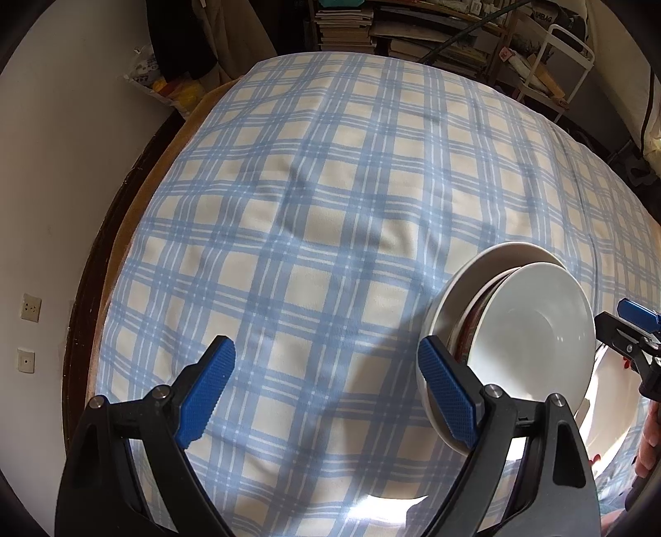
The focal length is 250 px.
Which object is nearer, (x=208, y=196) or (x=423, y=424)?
(x=423, y=424)

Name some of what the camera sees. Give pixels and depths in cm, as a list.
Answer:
- plain white bowl [533,335]: 12.1 cm

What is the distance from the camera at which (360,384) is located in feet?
0.53

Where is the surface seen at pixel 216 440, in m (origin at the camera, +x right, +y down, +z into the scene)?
(-0.086, 0.133, 0.151)

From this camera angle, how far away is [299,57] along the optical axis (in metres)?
0.31

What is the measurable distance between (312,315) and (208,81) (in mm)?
923

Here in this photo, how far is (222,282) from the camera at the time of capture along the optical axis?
19.2 centimetres

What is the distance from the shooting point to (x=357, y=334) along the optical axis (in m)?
0.17

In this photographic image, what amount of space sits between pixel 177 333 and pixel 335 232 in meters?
0.16

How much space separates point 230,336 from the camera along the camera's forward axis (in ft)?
0.59

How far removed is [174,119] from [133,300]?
103.6cm

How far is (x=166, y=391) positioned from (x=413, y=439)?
0.17 m

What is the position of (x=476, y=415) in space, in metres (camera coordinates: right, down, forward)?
(0.046, 0.045, 0.059)

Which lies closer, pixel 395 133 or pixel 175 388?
pixel 175 388

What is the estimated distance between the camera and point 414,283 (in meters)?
0.17

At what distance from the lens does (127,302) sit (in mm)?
204

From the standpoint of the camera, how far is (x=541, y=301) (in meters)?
0.12

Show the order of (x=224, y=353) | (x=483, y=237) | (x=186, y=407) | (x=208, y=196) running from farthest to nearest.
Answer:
(x=208, y=196), (x=483, y=237), (x=224, y=353), (x=186, y=407)
